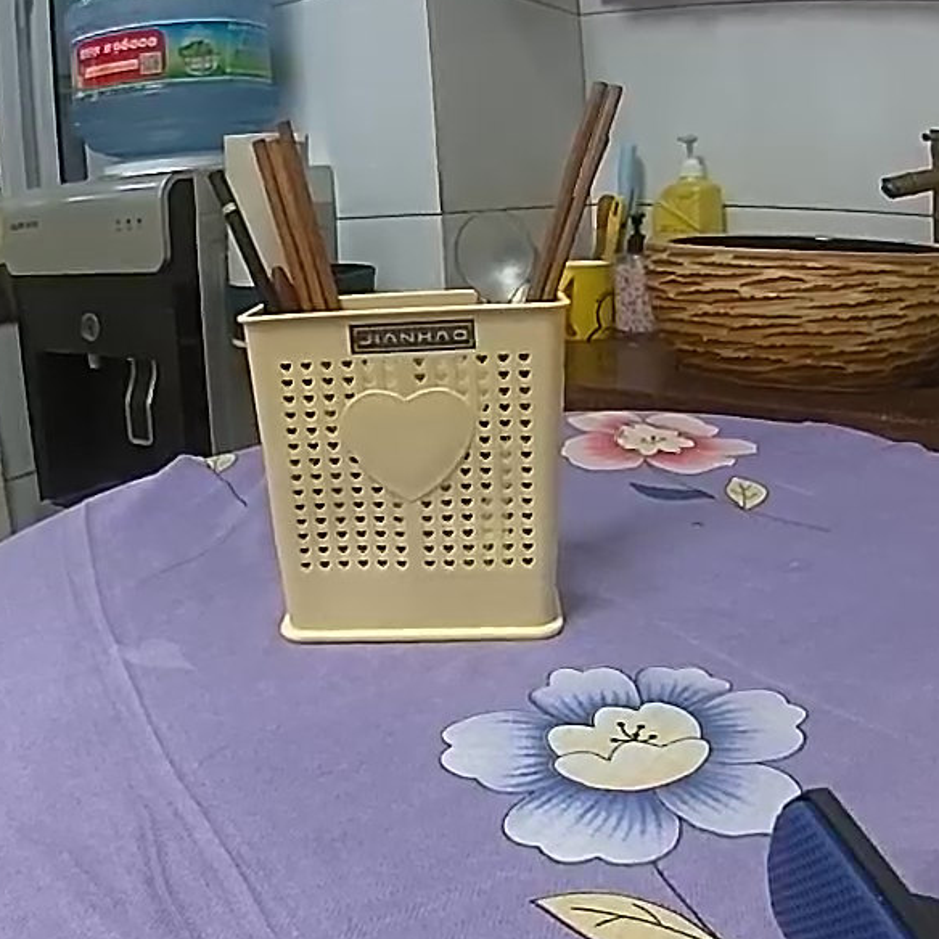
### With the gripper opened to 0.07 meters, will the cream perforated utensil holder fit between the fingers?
No.

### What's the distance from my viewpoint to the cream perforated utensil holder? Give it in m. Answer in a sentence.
From the lens, the cream perforated utensil holder is about 0.423 meters away.

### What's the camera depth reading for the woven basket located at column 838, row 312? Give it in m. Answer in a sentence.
From where the picture was taken, the woven basket located at column 838, row 312 is about 0.865 meters away.

